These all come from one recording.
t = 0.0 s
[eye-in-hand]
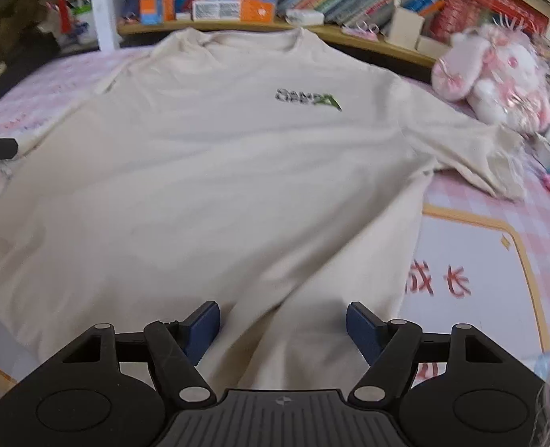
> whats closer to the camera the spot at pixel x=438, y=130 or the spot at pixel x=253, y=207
spot at pixel x=253, y=207
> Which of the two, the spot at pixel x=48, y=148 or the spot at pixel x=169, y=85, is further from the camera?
spot at pixel x=169, y=85
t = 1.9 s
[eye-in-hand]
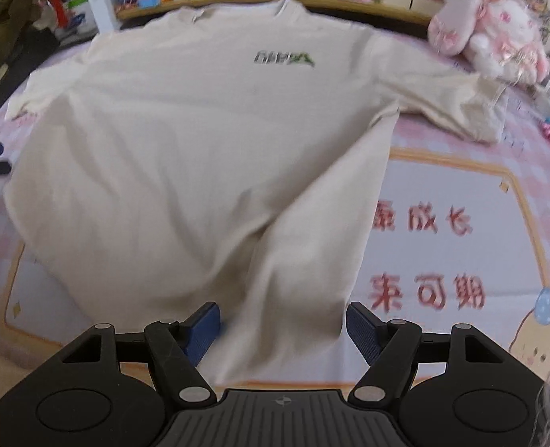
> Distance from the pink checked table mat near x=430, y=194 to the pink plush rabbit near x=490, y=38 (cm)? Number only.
33.8
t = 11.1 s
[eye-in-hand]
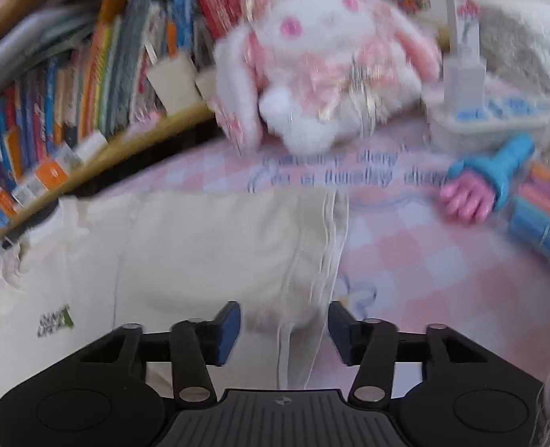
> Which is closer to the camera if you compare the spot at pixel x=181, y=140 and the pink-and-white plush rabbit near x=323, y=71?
pink-and-white plush rabbit near x=323, y=71
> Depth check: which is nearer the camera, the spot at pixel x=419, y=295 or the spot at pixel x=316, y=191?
spot at pixel x=419, y=295
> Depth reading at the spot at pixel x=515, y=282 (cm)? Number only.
14.4
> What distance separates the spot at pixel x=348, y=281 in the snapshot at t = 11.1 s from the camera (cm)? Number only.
18.9
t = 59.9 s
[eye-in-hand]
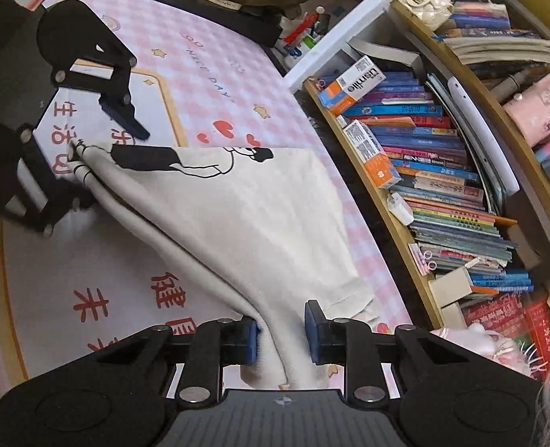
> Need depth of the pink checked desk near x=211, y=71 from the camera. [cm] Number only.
44.3
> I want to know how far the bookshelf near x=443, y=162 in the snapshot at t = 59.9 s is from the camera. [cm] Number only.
48.9
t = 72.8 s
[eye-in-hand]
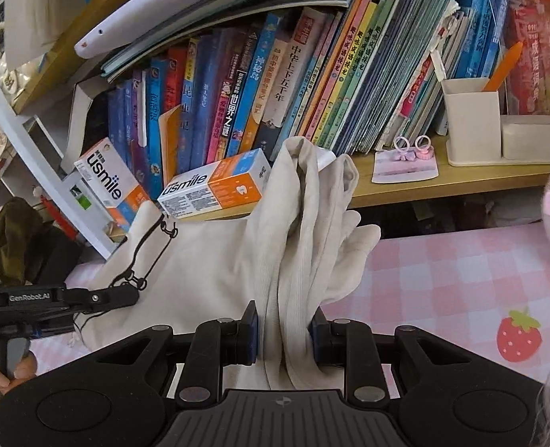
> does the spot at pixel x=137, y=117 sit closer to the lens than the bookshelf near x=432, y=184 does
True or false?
false
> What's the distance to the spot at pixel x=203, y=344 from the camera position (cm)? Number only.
7.7
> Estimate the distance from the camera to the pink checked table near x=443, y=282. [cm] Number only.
20.4
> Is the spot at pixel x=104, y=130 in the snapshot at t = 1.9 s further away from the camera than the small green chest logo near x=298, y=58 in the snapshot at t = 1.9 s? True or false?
false
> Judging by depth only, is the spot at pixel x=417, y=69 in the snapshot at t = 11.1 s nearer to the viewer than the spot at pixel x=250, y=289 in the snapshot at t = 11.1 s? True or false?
false
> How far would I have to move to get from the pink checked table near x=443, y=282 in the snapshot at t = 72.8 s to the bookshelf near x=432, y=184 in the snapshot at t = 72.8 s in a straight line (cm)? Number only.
8.9
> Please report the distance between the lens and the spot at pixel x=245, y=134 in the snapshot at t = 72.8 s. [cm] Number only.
33.7
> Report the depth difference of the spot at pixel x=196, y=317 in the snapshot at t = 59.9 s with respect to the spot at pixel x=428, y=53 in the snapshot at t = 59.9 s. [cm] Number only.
-31.9
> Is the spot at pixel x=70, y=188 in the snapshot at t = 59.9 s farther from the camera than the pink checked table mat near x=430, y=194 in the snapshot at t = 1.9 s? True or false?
false
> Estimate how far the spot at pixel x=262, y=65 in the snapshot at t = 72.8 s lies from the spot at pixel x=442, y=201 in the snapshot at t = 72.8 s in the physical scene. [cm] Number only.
22.3
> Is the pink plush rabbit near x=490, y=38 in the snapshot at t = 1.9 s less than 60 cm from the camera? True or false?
true
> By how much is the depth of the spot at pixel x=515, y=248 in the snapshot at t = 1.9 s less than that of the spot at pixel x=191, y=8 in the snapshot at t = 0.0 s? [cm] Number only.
23.5
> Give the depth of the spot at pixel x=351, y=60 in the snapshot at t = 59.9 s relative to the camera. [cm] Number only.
61.6
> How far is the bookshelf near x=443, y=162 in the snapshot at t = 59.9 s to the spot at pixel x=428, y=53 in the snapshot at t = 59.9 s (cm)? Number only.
28.5
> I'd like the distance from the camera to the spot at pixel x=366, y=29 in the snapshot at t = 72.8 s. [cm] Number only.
22.4
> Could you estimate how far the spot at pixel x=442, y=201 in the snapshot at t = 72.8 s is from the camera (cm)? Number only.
25.7
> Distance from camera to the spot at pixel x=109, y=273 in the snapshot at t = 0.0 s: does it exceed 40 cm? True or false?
false
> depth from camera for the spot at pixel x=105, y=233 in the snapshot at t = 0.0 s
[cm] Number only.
19.6
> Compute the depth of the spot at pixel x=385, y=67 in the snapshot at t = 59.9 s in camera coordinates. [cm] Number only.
56.9
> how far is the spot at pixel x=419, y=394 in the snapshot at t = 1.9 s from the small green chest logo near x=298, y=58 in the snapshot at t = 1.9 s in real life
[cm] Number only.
37.6
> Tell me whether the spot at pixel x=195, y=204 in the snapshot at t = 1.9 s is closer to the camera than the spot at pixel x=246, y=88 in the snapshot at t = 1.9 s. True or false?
true
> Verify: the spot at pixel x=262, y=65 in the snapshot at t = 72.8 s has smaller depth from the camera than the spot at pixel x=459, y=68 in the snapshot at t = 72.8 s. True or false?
false
